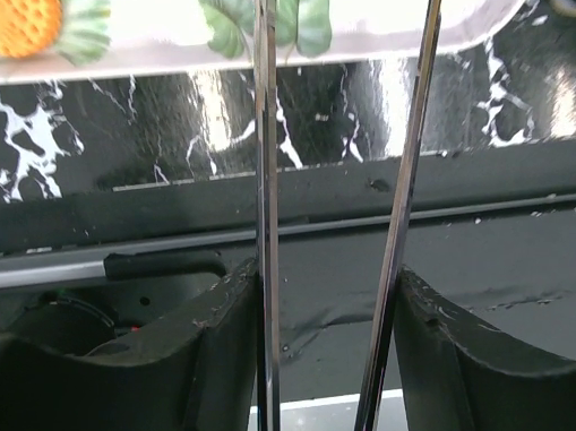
1. In order to align with the leaf-print tray near (158, 7), should the arm translate left or right?
Left.
2. Estimate the left/right move needed to align the gripper with the orange cookie.
Left: 142mm.
